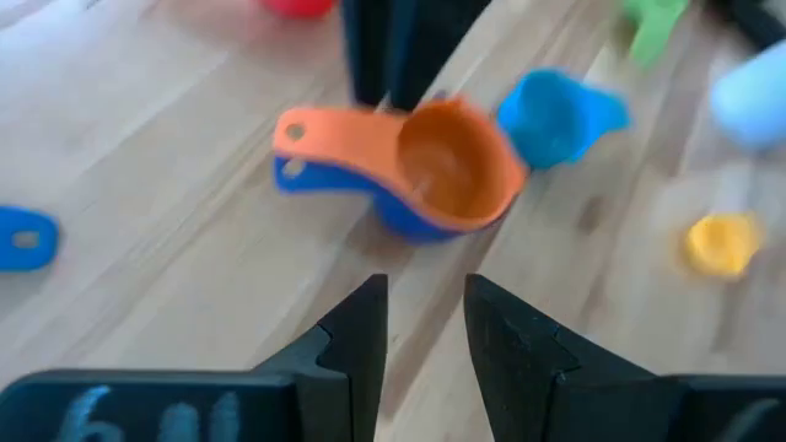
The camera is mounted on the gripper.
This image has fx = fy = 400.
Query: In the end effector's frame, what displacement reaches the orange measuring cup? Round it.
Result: right by 1 cm, up by 1 cm, forward by 15 cm
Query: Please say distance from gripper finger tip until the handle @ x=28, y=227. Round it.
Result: 21 cm
